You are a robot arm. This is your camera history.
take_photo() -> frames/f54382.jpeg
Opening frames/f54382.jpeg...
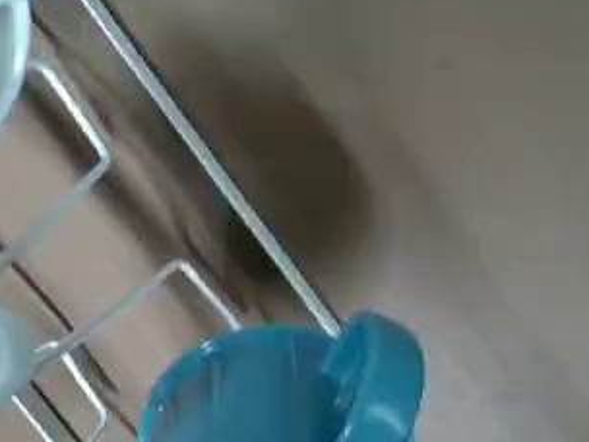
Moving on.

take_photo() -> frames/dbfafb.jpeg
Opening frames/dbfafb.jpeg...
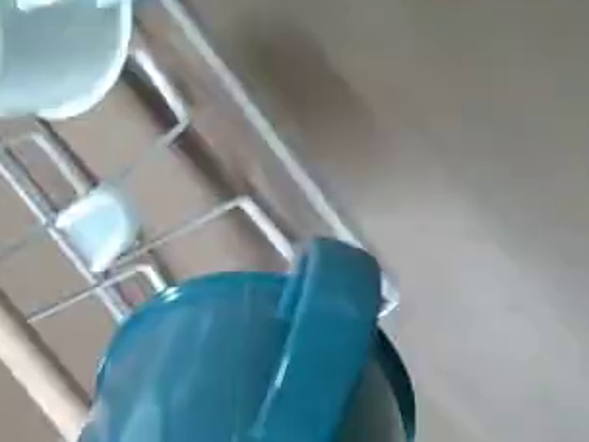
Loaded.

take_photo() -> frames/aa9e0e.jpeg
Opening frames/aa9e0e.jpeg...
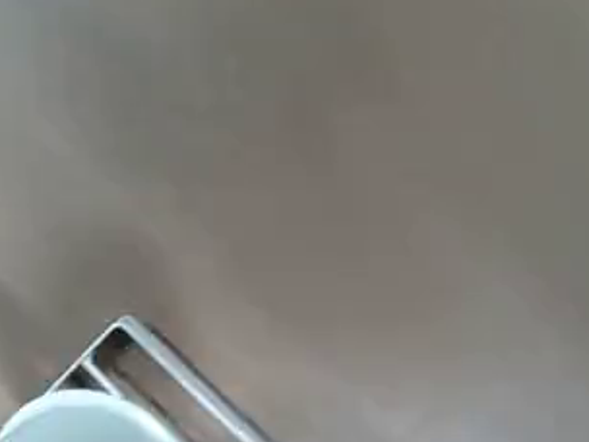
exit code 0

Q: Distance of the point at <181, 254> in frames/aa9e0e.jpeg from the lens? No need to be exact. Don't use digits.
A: Thirty-four centimetres
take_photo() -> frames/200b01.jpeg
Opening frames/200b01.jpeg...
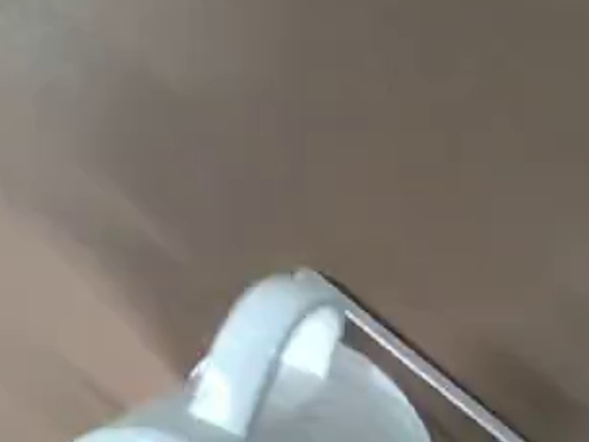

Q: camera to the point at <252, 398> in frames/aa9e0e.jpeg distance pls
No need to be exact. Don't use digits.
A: Thirty-four centimetres
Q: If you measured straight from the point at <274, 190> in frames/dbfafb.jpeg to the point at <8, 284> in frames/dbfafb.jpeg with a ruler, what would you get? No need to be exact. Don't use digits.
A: Seventeen centimetres
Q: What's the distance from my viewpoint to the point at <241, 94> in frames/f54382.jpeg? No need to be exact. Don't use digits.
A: Twenty-eight centimetres
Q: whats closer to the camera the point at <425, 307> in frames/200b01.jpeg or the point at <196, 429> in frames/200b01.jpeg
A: The point at <196, 429> in frames/200b01.jpeg
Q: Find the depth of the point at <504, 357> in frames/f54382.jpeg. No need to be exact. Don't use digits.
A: Twenty-nine centimetres
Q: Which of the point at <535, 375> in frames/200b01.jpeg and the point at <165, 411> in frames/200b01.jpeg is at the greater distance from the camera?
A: The point at <535, 375> in frames/200b01.jpeg
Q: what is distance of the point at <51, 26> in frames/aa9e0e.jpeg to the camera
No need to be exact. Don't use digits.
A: Thirty-three centimetres
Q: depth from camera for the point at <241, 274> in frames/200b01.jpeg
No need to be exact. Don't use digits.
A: Twenty-nine centimetres
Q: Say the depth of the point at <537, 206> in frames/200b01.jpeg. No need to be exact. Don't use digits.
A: Twenty-seven centimetres
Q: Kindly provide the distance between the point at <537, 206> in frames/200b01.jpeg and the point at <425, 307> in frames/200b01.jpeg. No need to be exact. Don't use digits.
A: Five centimetres
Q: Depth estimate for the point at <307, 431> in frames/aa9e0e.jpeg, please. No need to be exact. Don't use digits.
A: Thirty-four centimetres
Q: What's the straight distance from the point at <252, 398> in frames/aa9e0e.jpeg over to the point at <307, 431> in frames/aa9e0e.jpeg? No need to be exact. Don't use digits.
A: Three centimetres
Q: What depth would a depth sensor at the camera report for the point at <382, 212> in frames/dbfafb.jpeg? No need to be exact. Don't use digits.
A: Thirty-seven centimetres
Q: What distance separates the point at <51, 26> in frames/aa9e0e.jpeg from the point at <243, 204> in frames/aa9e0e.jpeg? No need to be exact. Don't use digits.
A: Eleven centimetres
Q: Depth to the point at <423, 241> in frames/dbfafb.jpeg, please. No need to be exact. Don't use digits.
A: Thirty-seven centimetres
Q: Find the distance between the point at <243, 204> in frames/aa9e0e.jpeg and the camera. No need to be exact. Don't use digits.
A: Thirty-three centimetres
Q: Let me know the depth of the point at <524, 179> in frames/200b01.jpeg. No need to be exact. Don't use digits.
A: Twenty-seven centimetres
